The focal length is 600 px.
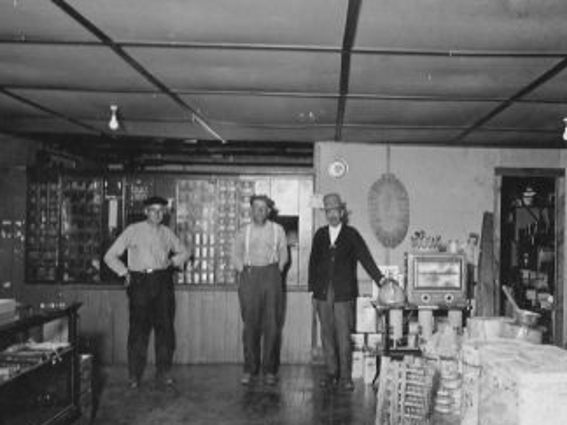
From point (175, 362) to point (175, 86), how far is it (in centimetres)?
354

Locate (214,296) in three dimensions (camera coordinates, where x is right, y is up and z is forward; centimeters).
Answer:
(-80, -100, 713)

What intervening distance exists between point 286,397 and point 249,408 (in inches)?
18.9

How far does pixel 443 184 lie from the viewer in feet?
24.1

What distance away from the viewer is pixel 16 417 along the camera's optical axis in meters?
4.01

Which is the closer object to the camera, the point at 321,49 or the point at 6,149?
the point at 321,49

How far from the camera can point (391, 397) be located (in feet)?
12.3

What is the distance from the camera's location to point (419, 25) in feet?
10.8

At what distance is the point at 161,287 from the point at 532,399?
15.8 feet

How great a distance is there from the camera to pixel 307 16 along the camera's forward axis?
325 cm

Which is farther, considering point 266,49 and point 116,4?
point 266,49

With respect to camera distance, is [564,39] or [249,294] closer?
[564,39]

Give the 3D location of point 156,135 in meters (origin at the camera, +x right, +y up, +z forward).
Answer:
(-1.43, 0.86, 7.16)

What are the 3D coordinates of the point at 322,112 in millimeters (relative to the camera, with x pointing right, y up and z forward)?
(384, 922, 5721)

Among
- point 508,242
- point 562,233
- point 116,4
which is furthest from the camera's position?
point 508,242

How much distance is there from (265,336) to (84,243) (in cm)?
262

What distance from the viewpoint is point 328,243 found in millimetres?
6520

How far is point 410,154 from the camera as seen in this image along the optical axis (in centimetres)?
740

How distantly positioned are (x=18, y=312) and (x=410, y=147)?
4.87 meters

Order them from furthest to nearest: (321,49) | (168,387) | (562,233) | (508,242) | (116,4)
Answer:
(508,242), (562,233), (168,387), (321,49), (116,4)

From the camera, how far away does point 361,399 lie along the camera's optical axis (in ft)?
18.2

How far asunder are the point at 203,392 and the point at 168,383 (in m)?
0.48

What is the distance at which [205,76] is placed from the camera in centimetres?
453
